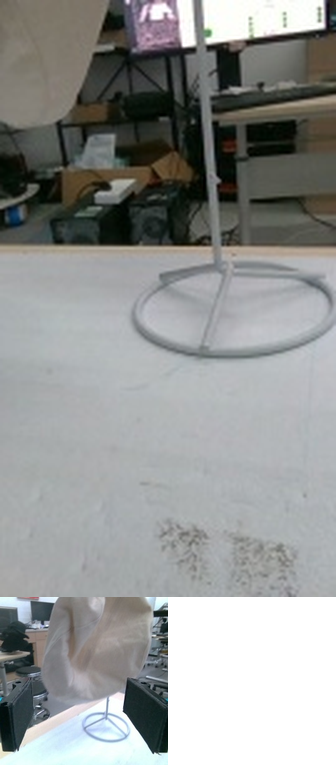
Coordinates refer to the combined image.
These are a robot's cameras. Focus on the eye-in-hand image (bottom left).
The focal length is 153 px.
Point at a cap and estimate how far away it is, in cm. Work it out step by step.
Location: (98, 646)
Opposite edges: (45, 650), (149, 650)
Size in pixels = 149 - 45 = 104 px
Actual size ≈ 17.8 cm
Depth = focal length × actual size / size in pixels = 153 × 17.8 / 104 = 26.2 cm
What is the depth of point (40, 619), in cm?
315.3
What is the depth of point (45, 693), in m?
1.241
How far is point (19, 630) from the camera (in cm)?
151.7
